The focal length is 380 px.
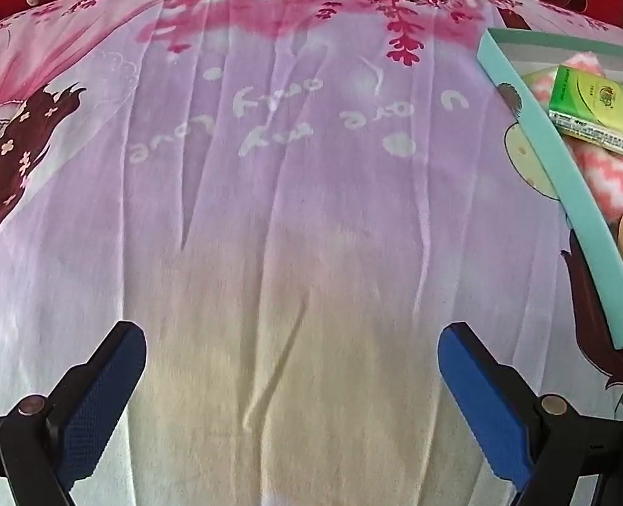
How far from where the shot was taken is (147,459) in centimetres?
13.2

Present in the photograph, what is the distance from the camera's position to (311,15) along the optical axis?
26.5 centimetres

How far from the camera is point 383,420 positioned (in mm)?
144

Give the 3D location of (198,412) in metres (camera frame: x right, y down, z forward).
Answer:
(-0.045, 0.066, 0.143)

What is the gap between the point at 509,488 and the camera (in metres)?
0.127

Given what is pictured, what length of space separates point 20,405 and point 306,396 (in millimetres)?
108

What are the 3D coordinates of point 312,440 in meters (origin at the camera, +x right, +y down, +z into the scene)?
(0.001, 0.075, 0.139)

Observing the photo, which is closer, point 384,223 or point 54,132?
point 384,223

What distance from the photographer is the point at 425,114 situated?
218mm

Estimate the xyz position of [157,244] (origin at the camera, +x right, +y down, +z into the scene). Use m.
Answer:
(-0.075, -0.003, 0.175)

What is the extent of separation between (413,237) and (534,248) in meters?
0.069

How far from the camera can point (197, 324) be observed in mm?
159

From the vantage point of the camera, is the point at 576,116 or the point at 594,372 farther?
the point at 576,116

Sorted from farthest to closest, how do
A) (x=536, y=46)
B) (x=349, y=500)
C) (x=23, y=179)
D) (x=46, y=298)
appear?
(x=536, y=46)
(x=23, y=179)
(x=46, y=298)
(x=349, y=500)

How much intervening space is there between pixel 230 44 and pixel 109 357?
241mm

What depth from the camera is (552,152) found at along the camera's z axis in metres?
0.186

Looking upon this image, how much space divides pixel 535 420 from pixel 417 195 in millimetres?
140

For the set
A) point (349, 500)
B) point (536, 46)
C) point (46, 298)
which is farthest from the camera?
point (536, 46)

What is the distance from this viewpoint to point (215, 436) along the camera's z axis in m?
0.139

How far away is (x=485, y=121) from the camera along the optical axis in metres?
0.218

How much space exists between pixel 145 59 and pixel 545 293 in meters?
0.303

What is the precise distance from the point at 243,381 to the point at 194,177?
0.108 m

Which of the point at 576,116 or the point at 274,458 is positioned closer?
the point at 274,458
